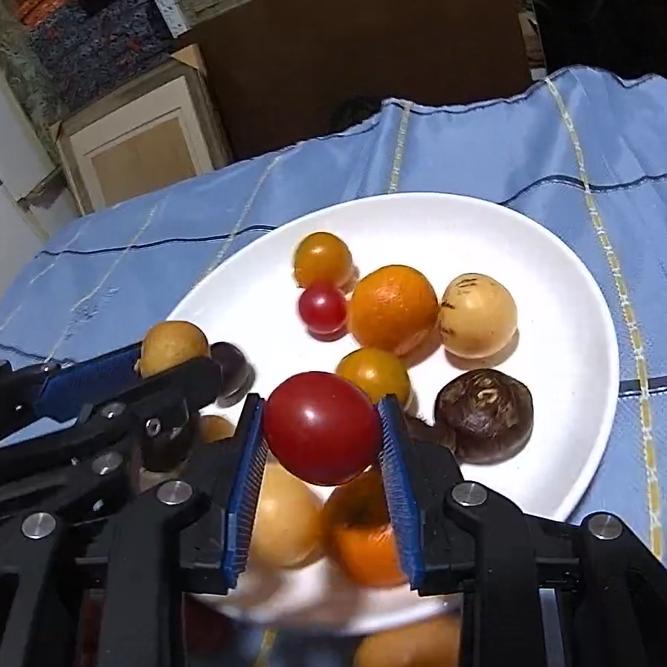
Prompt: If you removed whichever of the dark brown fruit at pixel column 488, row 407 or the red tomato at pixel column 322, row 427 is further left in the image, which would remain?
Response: the dark brown fruit

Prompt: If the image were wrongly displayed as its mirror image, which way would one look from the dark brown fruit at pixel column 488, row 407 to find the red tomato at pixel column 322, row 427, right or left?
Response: right

